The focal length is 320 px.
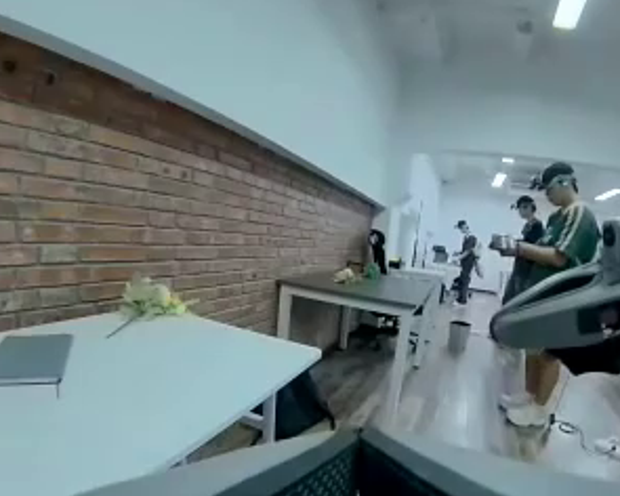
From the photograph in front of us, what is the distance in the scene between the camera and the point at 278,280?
1.869 meters

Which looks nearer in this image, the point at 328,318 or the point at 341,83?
the point at 341,83

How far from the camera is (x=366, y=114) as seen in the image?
2.487m

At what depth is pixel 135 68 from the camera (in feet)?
2.668

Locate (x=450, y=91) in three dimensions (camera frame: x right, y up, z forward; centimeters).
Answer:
(144.2, 169.9, 300.3)

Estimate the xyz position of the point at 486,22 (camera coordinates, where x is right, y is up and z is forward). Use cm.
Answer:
(159.1, 220.9, 241.6)

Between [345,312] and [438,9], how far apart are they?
111.28 inches

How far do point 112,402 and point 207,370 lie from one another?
0.189m

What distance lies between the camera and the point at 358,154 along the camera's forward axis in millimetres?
2445

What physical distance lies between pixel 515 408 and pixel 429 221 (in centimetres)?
308.8

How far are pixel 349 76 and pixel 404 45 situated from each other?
53.21 inches

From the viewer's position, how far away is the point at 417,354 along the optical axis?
2647 millimetres

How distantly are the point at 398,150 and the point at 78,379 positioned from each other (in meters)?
3.383

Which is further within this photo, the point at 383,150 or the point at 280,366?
the point at 383,150

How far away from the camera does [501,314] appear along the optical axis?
198 mm

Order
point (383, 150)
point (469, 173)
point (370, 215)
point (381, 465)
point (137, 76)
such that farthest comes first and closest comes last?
point (469, 173) > point (370, 215) > point (383, 150) > point (137, 76) > point (381, 465)

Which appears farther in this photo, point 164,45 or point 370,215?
point 370,215

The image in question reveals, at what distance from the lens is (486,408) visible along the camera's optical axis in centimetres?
181.3

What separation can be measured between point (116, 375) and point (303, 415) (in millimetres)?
1314

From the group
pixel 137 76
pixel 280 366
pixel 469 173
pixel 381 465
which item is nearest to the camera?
pixel 381 465

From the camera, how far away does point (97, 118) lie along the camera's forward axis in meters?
0.867

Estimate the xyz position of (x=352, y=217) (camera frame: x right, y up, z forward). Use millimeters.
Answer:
(374, 279, 2848)

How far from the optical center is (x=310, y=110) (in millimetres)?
1702
